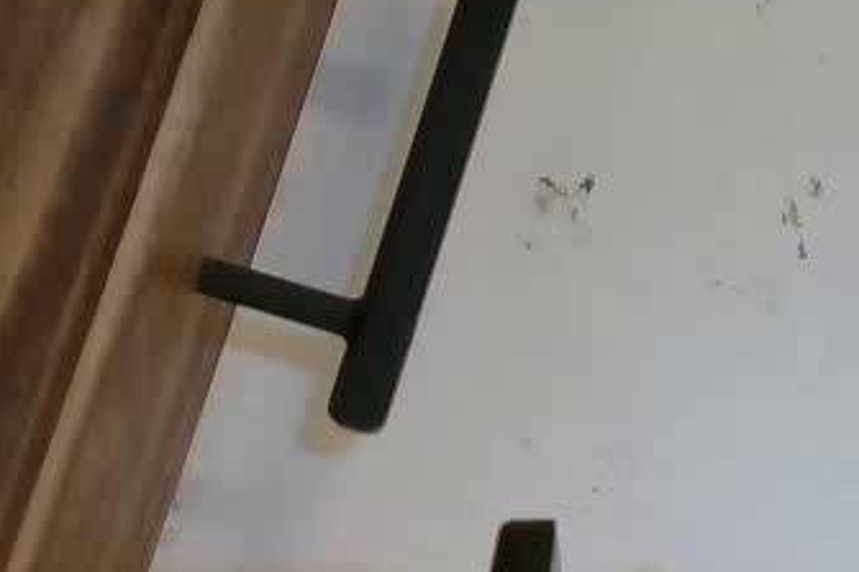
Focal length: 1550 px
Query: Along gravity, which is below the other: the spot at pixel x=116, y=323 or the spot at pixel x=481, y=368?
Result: The spot at pixel x=481, y=368.
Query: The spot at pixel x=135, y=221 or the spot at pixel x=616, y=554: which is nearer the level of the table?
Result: The spot at pixel x=616, y=554.
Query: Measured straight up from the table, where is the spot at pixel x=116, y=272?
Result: Approximately 0.125 meters.
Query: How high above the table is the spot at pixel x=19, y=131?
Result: Approximately 0.136 meters.
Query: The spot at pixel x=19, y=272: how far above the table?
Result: Approximately 0.135 meters.
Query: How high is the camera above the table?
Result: Approximately 0.457 meters.
